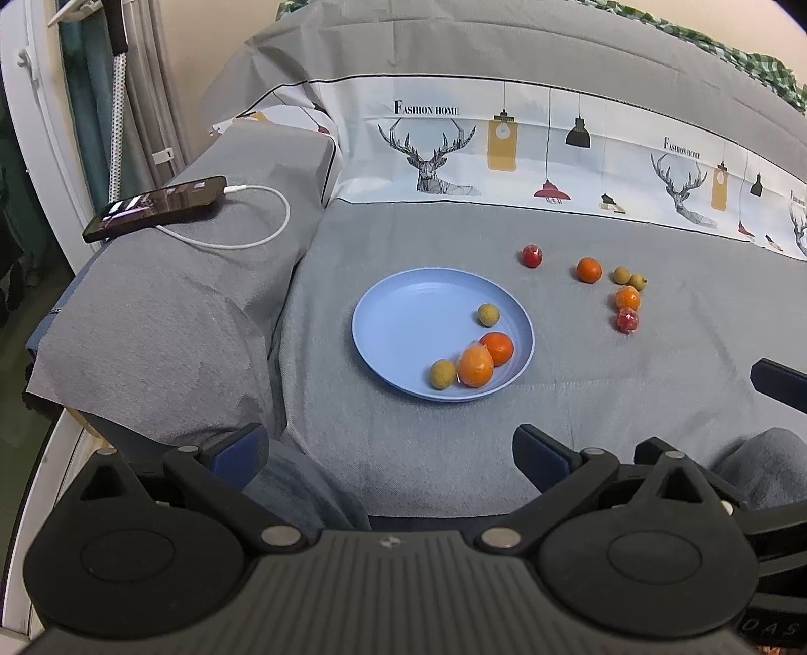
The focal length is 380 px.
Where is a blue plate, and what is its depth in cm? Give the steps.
Pixel: (413, 319)
Edge pixels: (353, 316), (532, 352)
Span in pixels = sqrt((532 - 353)**2 + (352 - 316)**2) = 183 px
Actual span ~ 19.7 cm
Distance = focal length * actual span / span in pixels = 380 * 19.7 / 183 = 40.9 cm
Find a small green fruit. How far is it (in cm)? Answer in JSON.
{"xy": [488, 312], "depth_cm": 42.0}
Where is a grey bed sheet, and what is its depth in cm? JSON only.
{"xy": [710, 303], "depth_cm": 46.1}
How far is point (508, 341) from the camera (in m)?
0.382
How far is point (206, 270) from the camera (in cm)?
28.6
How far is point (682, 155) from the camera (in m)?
0.613
